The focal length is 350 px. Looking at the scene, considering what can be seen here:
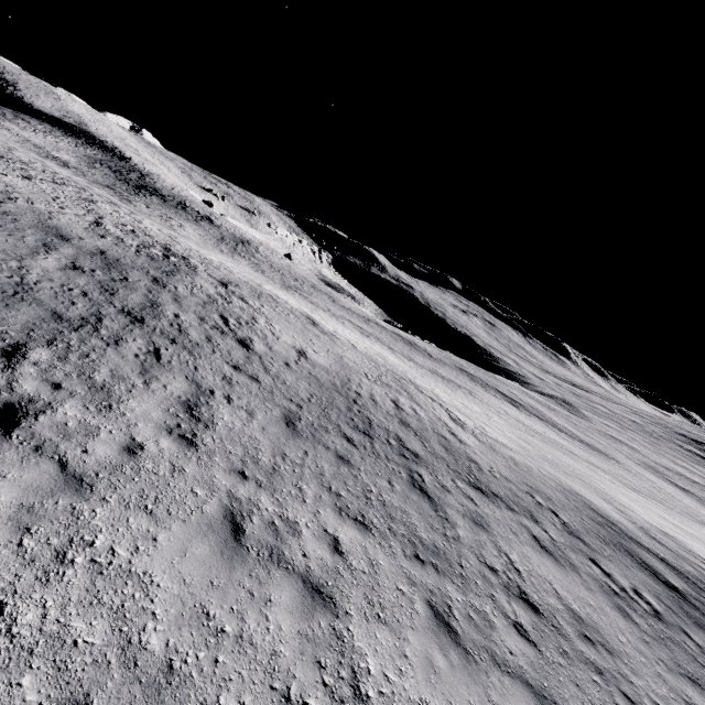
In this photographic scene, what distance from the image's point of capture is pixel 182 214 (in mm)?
62812

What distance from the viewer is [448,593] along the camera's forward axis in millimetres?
6945

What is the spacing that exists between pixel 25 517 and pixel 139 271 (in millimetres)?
12943

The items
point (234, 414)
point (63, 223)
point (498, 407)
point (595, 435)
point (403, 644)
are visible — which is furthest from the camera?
point (595, 435)

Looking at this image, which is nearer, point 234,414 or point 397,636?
point 397,636

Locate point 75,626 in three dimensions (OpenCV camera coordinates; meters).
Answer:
(-3.01, 2.97, 3.83)

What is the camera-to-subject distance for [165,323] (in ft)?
39.2

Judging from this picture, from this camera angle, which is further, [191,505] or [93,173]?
[93,173]

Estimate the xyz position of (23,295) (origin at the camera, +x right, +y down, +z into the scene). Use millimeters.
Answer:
(-8767, -1513, 9398)

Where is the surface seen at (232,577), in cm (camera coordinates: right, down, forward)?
(-175, 330, 516)

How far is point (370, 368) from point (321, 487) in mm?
12269

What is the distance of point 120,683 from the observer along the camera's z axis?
141 inches

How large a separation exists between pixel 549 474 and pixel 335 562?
1531 centimetres

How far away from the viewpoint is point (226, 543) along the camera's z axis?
5625 mm

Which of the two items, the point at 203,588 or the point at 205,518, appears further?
the point at 205,518

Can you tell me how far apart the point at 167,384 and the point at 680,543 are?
23.6 m

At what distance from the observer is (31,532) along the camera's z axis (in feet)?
14.6

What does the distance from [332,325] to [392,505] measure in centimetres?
2289

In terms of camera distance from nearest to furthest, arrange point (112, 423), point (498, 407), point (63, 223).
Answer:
point (112, 423) → point (63, 223) → point (498, 407)

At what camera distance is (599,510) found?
52.0 feet

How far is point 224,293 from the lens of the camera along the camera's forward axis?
18.7 m

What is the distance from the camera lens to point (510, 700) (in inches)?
215

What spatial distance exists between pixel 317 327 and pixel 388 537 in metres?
17.1
